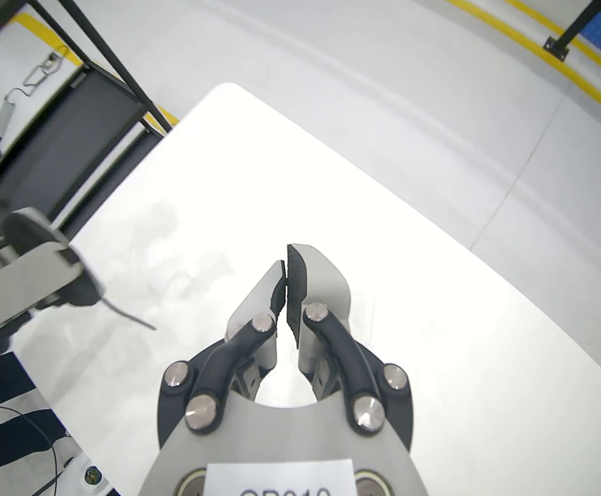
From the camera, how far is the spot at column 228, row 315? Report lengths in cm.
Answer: 31.7
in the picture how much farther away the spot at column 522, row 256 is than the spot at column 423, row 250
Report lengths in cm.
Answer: 54.7
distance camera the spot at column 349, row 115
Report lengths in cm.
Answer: 100.8
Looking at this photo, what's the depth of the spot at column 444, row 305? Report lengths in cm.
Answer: 29.5
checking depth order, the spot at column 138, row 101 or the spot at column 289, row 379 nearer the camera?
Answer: spot at column 289, row 379
